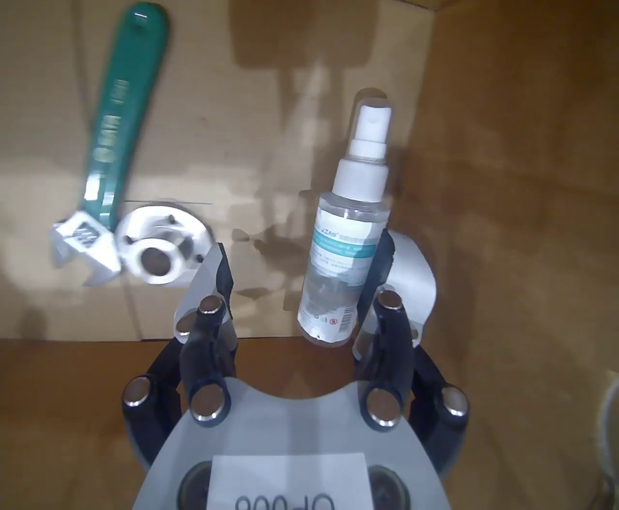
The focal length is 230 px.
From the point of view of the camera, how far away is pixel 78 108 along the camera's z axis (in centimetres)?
11.1

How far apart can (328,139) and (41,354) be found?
9.64 inches

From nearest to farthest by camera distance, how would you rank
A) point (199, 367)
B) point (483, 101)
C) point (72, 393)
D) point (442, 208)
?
point (199, 367), point (483, 101), point (442, 208), point (72, 393)

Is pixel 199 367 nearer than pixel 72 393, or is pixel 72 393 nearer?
pixel 199 367

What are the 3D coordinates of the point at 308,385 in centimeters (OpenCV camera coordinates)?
(0.7, 9.5, 16.1)

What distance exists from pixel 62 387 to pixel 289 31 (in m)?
0.25

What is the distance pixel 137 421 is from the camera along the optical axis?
61 mm

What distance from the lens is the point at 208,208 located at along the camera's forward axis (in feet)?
0.47

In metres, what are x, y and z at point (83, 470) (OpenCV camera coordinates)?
(-0.106, 0.109, 0.103)

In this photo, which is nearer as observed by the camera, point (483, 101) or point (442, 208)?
point (483, 101)

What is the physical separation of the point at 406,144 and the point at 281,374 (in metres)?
0.18

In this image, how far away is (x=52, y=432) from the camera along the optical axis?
0.374 ft

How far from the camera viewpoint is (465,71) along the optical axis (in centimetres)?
9.6

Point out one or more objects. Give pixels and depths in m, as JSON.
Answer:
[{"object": "adjustable wrench", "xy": [115, 134], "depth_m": 0.114}, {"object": "small round metal flange", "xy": [155, 244], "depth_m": 0.130}, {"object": "spray bottle", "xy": [345, 260], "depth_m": 0.117}]

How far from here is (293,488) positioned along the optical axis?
45 millimetres

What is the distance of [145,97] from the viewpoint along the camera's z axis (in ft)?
0.36

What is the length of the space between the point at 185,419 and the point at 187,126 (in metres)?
0.13

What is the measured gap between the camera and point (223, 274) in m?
0.11
